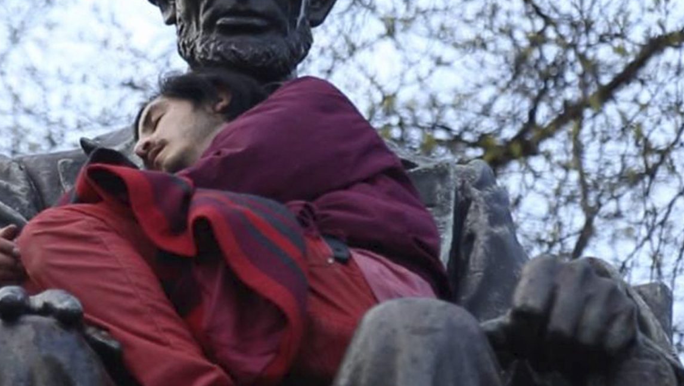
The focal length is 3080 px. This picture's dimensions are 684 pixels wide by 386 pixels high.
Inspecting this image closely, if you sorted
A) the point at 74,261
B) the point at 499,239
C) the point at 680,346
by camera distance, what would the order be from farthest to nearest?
the point at 680,346 → the point at 499,239 → the point at 74,261

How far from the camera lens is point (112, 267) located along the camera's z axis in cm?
461

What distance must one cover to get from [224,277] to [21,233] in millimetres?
351

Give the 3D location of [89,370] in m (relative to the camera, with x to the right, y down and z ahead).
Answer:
(-0.36, 0.26, 4.43)

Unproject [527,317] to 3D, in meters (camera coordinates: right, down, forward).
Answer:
(0.28, 0.19, 4.61)

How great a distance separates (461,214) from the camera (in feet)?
18.5

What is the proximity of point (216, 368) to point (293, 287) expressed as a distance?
206 millimetres

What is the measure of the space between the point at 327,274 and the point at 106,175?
376 mm

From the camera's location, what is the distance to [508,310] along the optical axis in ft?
15.9

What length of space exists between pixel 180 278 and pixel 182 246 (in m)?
0.05

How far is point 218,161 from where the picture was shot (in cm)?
497

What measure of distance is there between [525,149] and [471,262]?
4291mm

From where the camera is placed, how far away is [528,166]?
972 cm

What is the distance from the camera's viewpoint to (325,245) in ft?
15.9

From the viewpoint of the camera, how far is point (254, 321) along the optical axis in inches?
182

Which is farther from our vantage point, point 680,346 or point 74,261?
point 680,346

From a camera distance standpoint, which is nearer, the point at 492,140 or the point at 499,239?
the point at 499,239

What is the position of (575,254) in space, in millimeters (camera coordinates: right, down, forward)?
(691, 182, 9151)

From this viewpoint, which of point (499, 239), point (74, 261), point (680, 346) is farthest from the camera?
point (680, 346)

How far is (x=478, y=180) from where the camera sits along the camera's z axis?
5.74 m

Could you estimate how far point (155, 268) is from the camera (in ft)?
15.4

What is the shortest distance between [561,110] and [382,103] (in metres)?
0.62

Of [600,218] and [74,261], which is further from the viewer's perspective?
[600,218]
